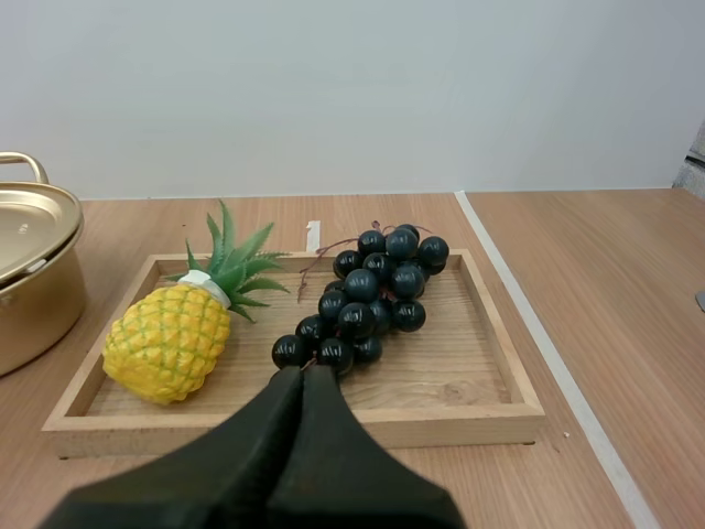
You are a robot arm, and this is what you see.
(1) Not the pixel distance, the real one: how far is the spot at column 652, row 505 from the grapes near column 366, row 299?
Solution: 7.1 inches
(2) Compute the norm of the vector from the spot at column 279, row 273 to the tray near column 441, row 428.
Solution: 7.2 inches
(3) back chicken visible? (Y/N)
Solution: N
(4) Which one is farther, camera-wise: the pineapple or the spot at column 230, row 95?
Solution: the spot at column 230, row 95
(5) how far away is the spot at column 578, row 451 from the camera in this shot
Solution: 9.2 inches
